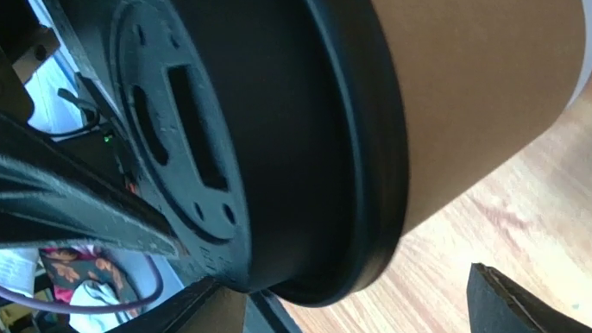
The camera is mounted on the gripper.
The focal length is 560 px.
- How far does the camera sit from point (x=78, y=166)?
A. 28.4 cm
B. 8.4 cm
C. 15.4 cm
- C. 15.4 cm
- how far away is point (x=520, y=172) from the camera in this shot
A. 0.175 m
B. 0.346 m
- A. 0.175 m
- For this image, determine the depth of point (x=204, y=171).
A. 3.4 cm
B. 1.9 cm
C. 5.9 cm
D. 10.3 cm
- D. 10.3 cm
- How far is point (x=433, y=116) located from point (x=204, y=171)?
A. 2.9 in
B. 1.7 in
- B. 1.7 in
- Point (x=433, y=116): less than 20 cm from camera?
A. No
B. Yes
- B. Yes
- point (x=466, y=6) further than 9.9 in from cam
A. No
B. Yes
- A. No
